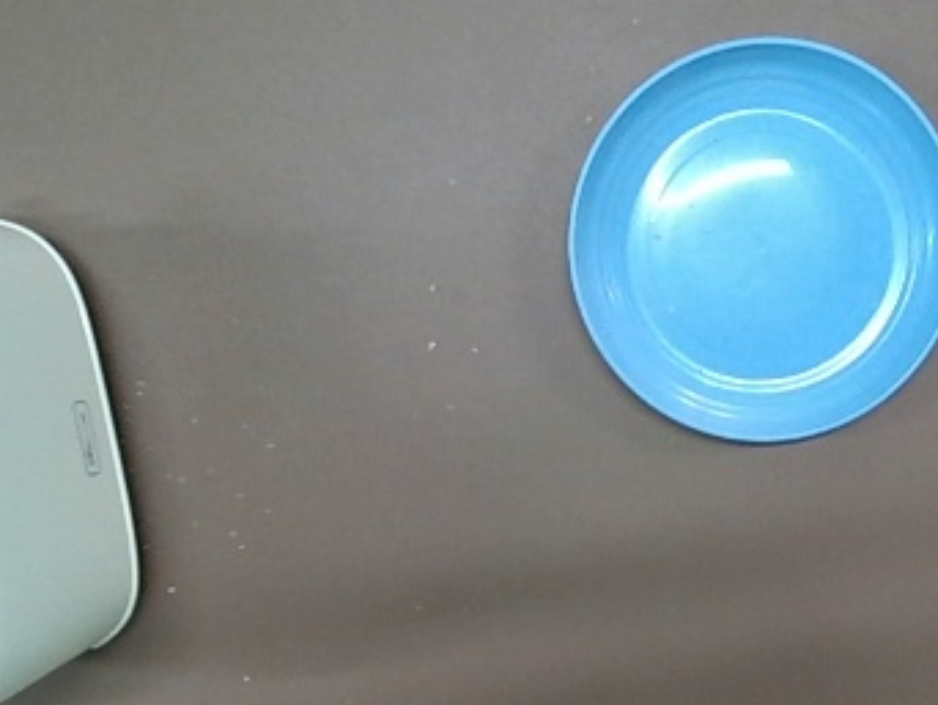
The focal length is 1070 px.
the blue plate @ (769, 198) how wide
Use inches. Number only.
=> 7.8
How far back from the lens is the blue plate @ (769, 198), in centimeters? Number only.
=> 54.5
